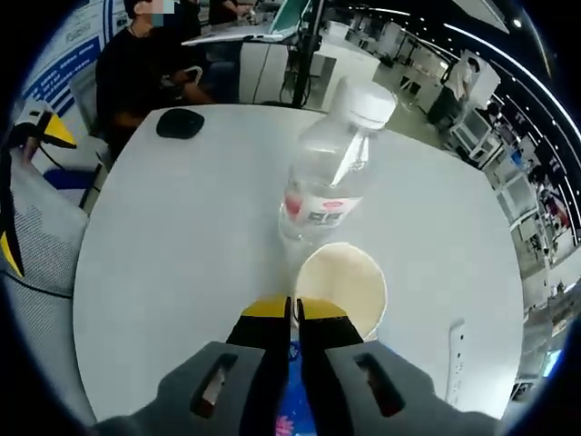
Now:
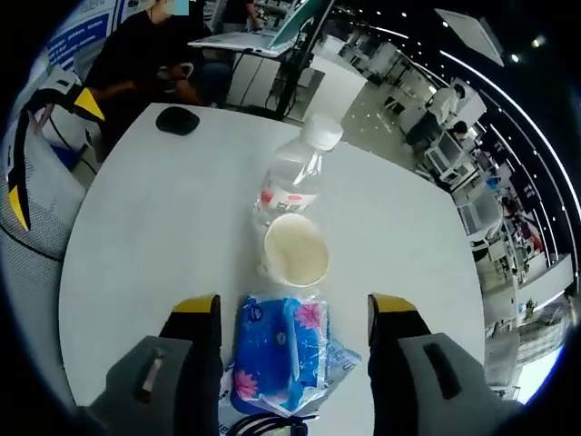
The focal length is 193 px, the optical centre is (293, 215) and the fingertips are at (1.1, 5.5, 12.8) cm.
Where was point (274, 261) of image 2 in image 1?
[313, 283]
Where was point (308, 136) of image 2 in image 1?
[345, 108]
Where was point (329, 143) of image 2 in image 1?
[381, 117]
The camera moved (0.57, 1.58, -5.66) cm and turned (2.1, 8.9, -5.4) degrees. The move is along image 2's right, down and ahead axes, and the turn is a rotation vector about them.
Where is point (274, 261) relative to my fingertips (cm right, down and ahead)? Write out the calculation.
In image 1: (313, 283)
Lens distortion: too large to triangulate
Depth ~ 17.1 cm
Right of the camera = (x - centre x) * depth / focal length = (274 - 293) * 17.1 / 193 = -1.7 cm
Down from the camera = (y - centre y) * depth / focal length = (261 - 215) * 17.1 / 193 = 4.1 cm
From the fingertips = (right, down, depth) - fingertips = (-1.7, 4.1, 17.1) - (1.1, 5.5, 12.8) = (-2.8, -1.4, 4.3) cm
Between the fingers? no
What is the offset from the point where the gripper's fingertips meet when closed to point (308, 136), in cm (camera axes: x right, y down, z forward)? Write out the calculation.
In image 1: (345, 108)
Lens distortion: too large to triangulate
Depth ~ 14.4 cm
Right of the camera ~ 1.2 cm
Down from the camera ~ -6.2 cm
From the fingertips = (right, down, depth) - fingertips = (1.2, -6.2, 14.4) - (1.1, 5.5, 12.8) = (0.1, -11.7, 1.6) cm
Between the fingers? no
